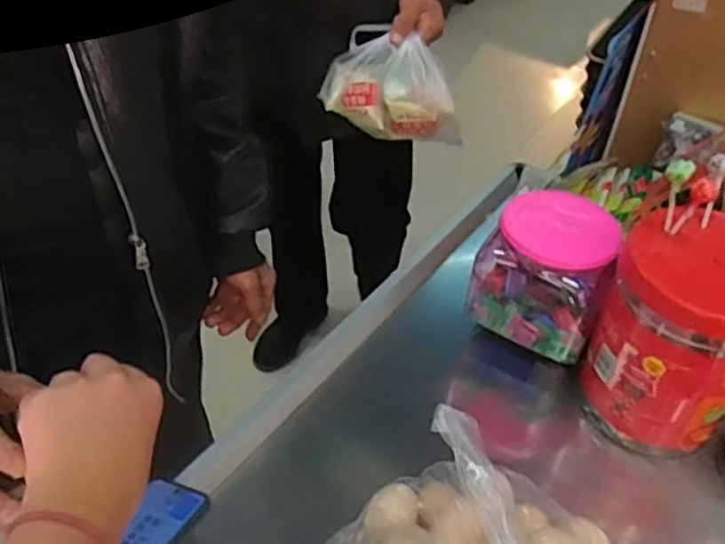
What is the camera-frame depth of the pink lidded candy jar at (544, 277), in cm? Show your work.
Edge pixels: (574, 193), (513, 343)
Actual size across the line of sight ≈ 16.8 cm
Apparent size = √((574 - 513)² + (343 - 193)²) = 162 px
Focal length ≈ 700 px
Distance = focal length × actual size / apparent size = 700 × 16.8 / 162 = 72.6 cm
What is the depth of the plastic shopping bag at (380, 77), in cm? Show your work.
Edge pixels: (317, 95), (452, 96)
Actual size across the line of sight ≈ 19.6 cm
Apparent size = √((452 - 317)² + (96 - 95)²) = 135 px
Distance = focal length × actual size / apparent size = 700 × 19.6 / 135 = 101.6 cm
